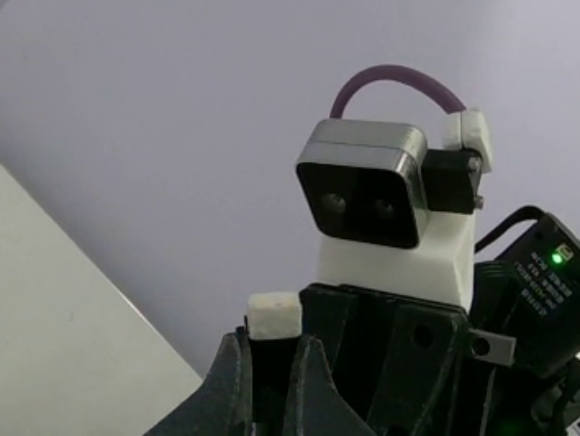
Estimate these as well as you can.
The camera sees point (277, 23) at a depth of 82.6 centimeters.
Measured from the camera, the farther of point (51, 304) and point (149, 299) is point (149, 299).
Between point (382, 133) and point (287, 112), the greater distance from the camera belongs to point (287, 112).
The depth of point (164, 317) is 90.3 centimeters.
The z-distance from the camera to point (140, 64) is 85.9 centimeters.
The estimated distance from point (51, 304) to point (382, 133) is 58.1 centimeters.
